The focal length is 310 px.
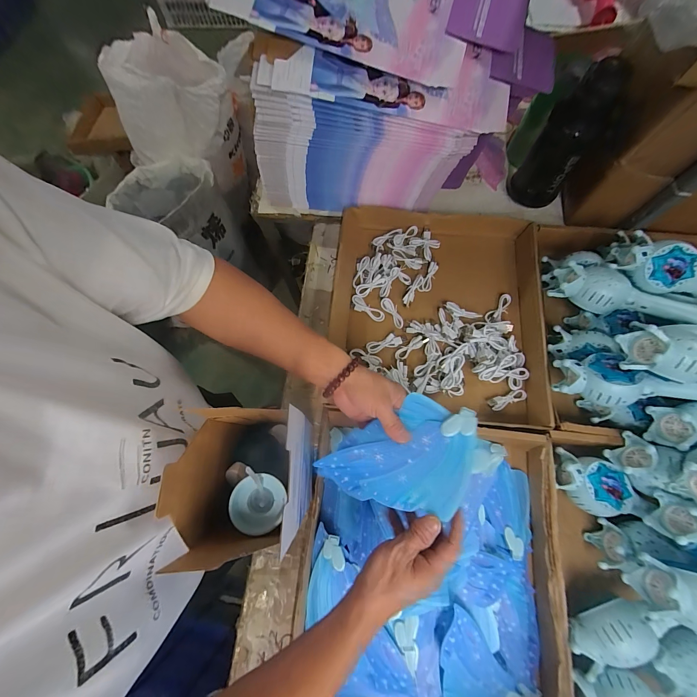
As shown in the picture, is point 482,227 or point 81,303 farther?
point 482,227

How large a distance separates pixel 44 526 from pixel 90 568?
4.2 centimetres

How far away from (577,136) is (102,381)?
745mm

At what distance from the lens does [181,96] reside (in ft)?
2.740

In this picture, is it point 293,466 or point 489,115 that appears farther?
point 489,115

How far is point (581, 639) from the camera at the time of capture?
39.6cm

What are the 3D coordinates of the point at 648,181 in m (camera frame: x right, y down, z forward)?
(0.504, -0.282, 0.513)

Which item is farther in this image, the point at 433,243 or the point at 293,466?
the point at 433,243

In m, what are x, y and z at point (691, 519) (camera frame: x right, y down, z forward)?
(0.443, 0.221, 0.394)

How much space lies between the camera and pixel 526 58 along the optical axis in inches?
17.96

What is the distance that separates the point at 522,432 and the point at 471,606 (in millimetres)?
244

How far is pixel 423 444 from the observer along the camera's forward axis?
0.363 m

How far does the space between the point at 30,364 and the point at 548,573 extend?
60.3 centimetres

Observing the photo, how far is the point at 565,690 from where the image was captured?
1.259 ft

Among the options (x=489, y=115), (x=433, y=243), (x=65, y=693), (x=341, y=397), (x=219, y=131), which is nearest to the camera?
(x=65, y=693)

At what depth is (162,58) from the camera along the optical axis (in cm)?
103.0

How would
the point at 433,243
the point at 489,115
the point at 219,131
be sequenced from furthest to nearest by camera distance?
the point at 219,131 > the point at 433,243 > the point at 489,115

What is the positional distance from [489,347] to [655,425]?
0.248 m

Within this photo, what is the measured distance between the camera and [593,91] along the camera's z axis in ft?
1.535

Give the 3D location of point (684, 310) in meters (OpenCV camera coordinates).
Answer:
(0.524, -0.059, 0.476)

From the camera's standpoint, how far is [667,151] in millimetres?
468

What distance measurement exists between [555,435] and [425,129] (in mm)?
503

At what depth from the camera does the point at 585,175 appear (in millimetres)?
581
